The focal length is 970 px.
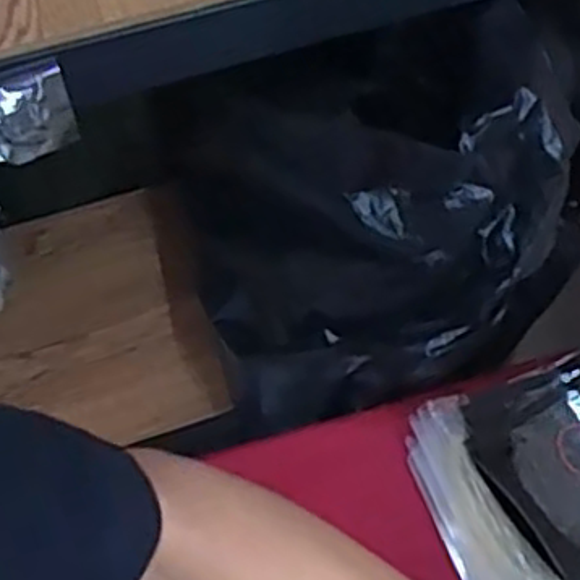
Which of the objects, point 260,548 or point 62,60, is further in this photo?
point 62,60

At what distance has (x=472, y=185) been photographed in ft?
1.905

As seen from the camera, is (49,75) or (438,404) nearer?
(49,75)

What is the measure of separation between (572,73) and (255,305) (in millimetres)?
330

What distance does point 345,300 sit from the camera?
28.47 inches

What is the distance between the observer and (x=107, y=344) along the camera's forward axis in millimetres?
1015

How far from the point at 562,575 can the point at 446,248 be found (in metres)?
0.221

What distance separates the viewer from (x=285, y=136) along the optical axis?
2.287ft

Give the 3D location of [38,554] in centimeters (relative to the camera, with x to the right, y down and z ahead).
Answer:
(-8.9, 9.3, 35.1)

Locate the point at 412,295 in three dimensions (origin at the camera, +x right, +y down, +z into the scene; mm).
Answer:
(84, 3, 664)

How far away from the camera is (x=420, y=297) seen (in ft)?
2.173

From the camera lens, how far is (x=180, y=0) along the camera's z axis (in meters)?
0.543

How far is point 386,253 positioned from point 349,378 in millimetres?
110

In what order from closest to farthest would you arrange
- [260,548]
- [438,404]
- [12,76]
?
[260,548], [12,76], [438,404]

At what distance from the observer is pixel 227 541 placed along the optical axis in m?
0.387

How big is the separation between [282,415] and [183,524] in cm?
38.8

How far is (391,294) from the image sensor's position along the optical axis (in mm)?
675

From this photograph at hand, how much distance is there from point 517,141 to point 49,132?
283 mm

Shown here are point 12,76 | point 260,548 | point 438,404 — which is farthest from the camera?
point 438,404

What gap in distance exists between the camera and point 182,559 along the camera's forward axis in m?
0.384

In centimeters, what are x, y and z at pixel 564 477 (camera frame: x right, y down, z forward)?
(18.8, 12.7, 67.1)

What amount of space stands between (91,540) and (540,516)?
371mm
